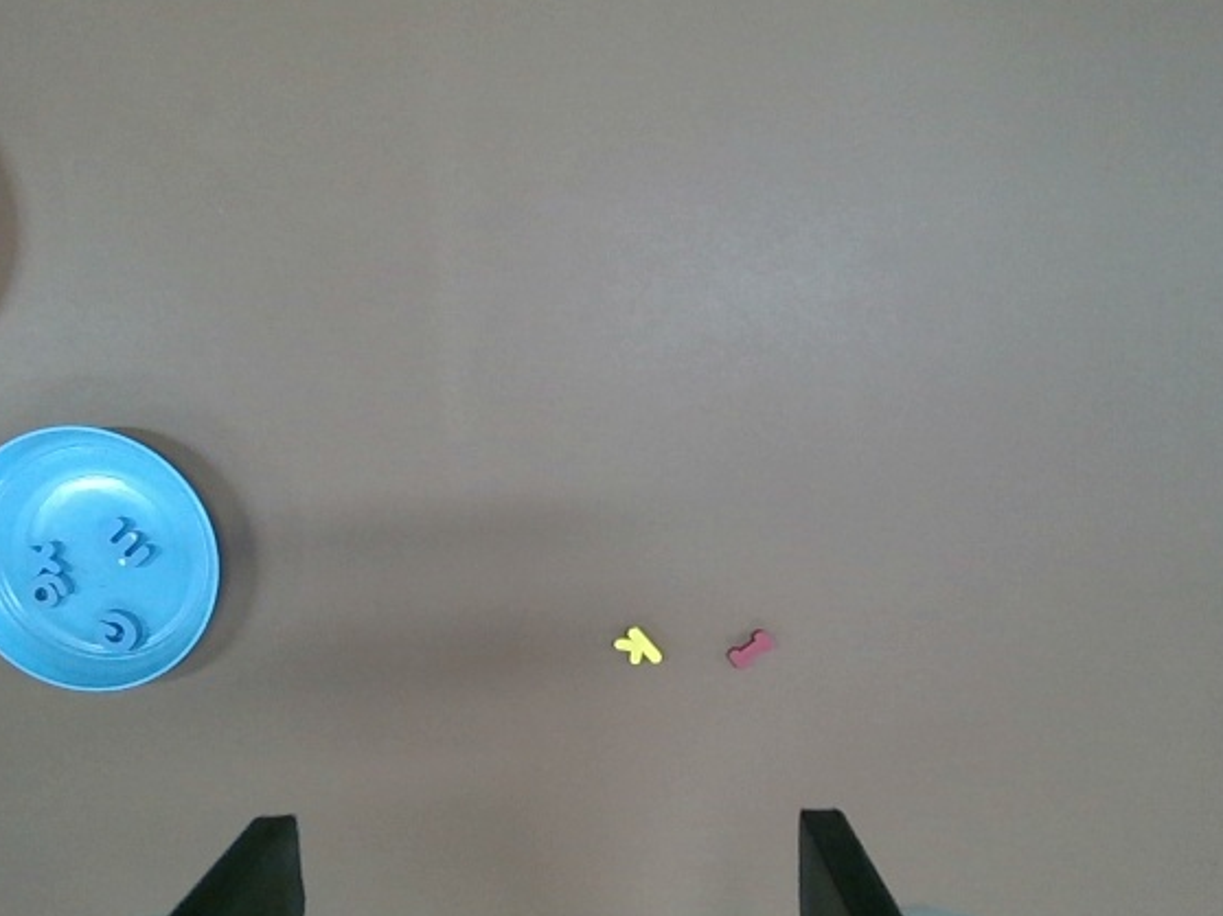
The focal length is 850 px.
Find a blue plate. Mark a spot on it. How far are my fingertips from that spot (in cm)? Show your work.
Where the fingertips would meet: at (549, 827), depth ≈ 16.4 cm
Blue plate: at (82, 542), depth ≈ 63.0 cm
Ahead = object depth − fingertip depth = 63.0 − 16.4 = 46.6 cm
Right of the fingertips ≈ -38.1 cm
Down from the fingertips ≈ -4.2 cm
Straight-line distance = √(ahead² + right² + down²) = √(46.6² + (-38.1)² + (-4.2)²) = 60.3 cm
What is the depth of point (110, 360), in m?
0.615
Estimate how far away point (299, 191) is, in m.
0.593
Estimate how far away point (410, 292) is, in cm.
60.5
